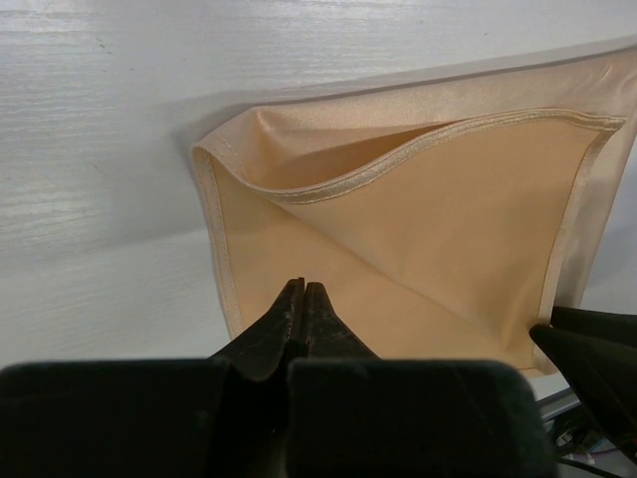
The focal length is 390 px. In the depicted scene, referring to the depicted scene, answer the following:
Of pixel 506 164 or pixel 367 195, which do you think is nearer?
pixel 367 195

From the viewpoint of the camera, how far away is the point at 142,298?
176 mm

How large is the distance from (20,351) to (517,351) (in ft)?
1.035

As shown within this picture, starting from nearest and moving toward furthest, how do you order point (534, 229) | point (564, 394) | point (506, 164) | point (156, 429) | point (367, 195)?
point (156, 429) < point (367, 195) < point (506, 164) < point (534, 229) < point (564, 394)

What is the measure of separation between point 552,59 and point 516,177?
0.203 ft

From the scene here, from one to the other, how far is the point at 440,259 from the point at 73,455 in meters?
0.219

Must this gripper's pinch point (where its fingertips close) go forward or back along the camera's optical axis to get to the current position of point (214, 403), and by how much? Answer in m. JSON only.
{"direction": "back", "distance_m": 0.114}

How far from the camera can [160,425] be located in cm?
3.1

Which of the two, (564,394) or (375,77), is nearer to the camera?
(375,77)

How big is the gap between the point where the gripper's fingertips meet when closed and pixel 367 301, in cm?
8.8

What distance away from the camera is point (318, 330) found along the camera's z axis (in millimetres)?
93

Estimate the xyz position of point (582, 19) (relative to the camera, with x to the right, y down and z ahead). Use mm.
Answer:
(130, -111, 191)

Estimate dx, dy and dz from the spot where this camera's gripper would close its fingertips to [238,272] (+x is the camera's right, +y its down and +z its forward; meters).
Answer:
(-0.034, -0.003, 0.038)

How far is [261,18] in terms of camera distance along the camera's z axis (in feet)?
0.456

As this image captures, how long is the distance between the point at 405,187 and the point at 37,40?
0.153m

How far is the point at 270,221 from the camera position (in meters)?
0.180

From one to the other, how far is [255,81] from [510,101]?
129 millimetres

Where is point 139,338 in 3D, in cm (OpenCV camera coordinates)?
(-8.7, 4.5, 18.6)

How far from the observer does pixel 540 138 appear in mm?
213

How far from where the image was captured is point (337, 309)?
0.733 ft

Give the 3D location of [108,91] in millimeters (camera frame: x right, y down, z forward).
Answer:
(-73, -53, 133)

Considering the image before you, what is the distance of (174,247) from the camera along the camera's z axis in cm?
17.0

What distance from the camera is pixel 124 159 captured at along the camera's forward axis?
0.476 feet

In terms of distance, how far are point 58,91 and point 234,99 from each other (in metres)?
0.058

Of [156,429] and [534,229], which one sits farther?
[534,229]

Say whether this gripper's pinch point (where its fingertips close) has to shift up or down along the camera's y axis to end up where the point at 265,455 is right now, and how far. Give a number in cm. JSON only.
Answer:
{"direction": "down", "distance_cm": 1.8}

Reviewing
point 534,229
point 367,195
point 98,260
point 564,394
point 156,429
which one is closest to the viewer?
point 156,429
